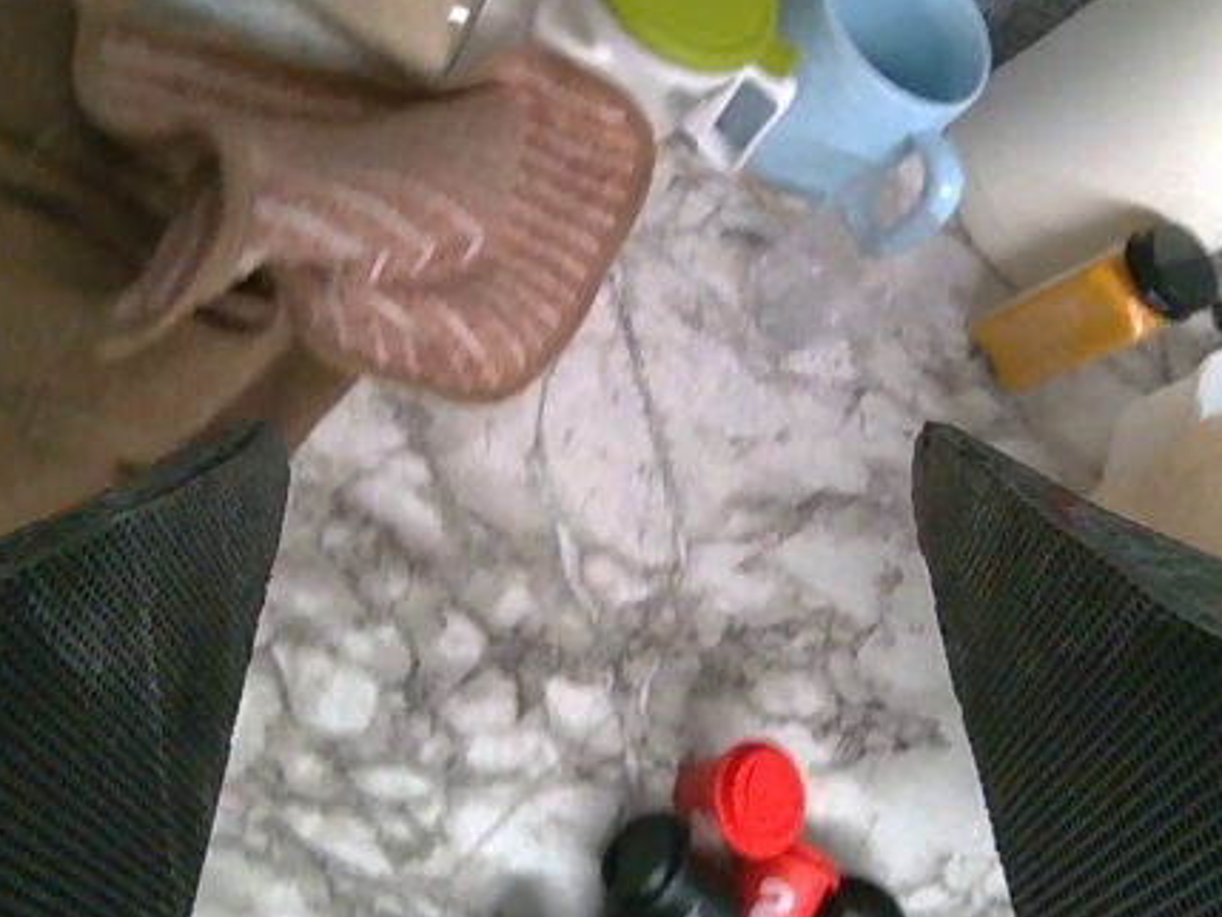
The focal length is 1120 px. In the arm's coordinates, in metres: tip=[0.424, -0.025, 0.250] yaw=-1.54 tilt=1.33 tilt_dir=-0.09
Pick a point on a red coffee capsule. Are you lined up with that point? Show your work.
Red coffee capsule: pixel (742, 801)
Where the gripper would land if it went straight down: (235, 654)
Error right in the picture ≈ 0.161 m
Error up in the picture ≈ -0.043 m
Picture right, in the arm's axes = (cos(yaw), sin(yaw)) = (cos(-1.54), sin(-1.54)) = (0.031, -1.000)
Picture up, in the arm's axes = (-sin(yaw), cos(yaw)) = (1.000, 0.031)
Move = error right × picture right + error up × picture up = 0.161 × (0.031, -1.000) + (-0.043) × (1.000, 0.031) = (-0.038, -0.162) m
Target = tip + move = (0.424, -0.025) + (-0.038, -0.162) = (0.386, -0.187) m
Distance to move = √((-0.038)² + (-0.162)²) = 0.166 m
Lined up (within 0.02 m)? 0.166 ≥ 0.02, so no
